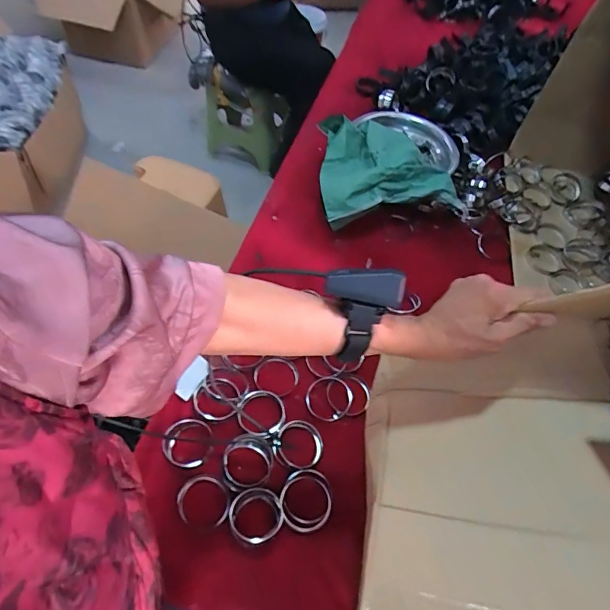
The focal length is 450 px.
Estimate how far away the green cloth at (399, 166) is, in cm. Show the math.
Edges: (322, 204), (463, 204)
True span: about 30.7 cm
Apparent span = 463 - 322 = 141 px
Depth = focal length * true span / apparent span = 450 * 30.7 / 141 = 98.0 cm
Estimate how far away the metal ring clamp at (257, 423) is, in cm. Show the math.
Edges: (236, 413), (286, 413)
True span: about 7.7 cm
Apparent span = 286 - 236 = 50 px
Depth = focal length * true span / apparent span = 450 * 7.7 / 50 = 69.3 cm
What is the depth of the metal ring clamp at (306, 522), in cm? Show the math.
Edges: (304, 469), (304, 534)
True span: about 9.2 cm
Apparent span = 534 - 469 = 65 px
Depth = focal length * true span / apparent span = 450 * 9.2 / 65 = 63.7 cm
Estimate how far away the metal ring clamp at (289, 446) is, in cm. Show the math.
Edges: (299, 420), (299, 470)
True span: about 7.6 cm
Apparent span = 470 - 420 = 50 px
Depth = focal length * true span / apparent span = 450 * 7.6 / 50 = 68.4 cm
